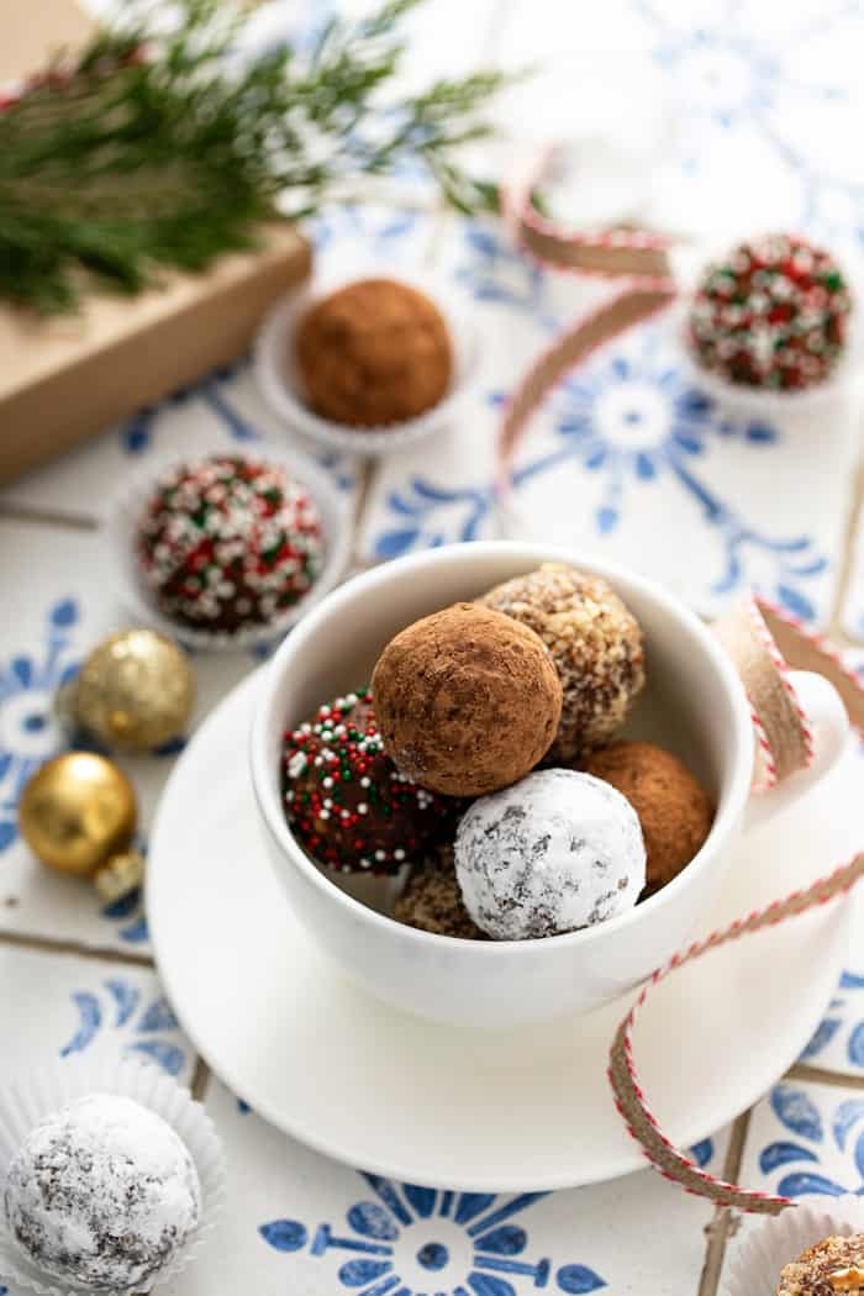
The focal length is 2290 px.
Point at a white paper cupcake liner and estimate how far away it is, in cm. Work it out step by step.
Position in the image: (131, 562)
Endpoints: (112, 564), (348, 520)
Size in pixels = sqrt((348 - 112)**2 + (564 - 520)**2) = 240 px
True size ~ 5.6 cm
Distance = focal length * true size / size in pixels = 2290 * 5.6 / 240 = 53.4 cm
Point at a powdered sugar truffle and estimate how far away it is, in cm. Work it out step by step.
Position in the image: (549, 855)
Endpoints: (459, 881), (639, 830)
Size in pixels = sqrt((639 - 459)**2 + (881 - 830)**2) = 187 px
True size ~ 3.2 cm
Distance = focal length * true size / size in pixels = 2290 * 3.2 / 187 = 39.2 cm
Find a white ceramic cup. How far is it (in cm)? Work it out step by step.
Position in the image: (660, 714)
Endpoints: (267, 832), (842, 744)
Size in pixels = sqrt((842 - 267)**2 + (832 - 744)**2) = 582 px
True size ~ 10.5 cm
Distance = focal length * true size / size in pixels = 2290 * 10.5 / 582 = 41.3 cm
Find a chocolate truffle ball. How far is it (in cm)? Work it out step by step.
Position in the image: (465, 701)
Endpoints: (440, 614), (494, 789)
Size in pixels = sqrt((494 - 440)**2 + (789 - 614)**2) = 183 px
True size ~ 3.1 cm
Distance = focal length * true size / size in pixels = 2290 * 3.1 / 183 = 38.8 cm
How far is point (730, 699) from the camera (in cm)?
41.7
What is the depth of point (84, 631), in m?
0.53
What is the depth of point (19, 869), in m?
0.48
